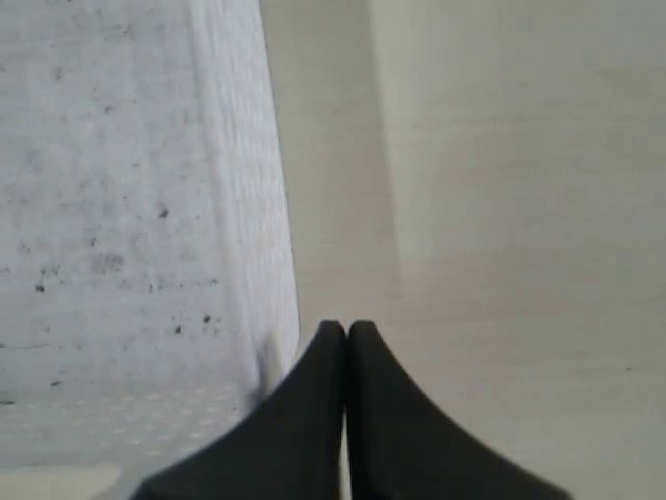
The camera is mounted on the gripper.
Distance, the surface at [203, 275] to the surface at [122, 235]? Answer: ~3.2 cm.
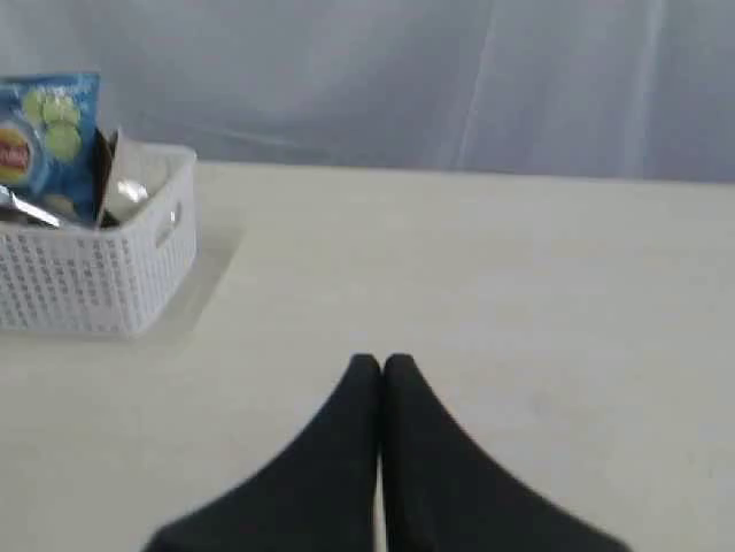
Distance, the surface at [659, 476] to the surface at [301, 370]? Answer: ~22.6 cm.
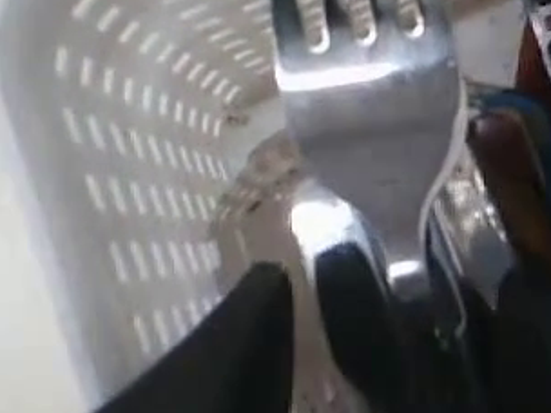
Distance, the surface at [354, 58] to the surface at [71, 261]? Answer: ~4.3 cm.
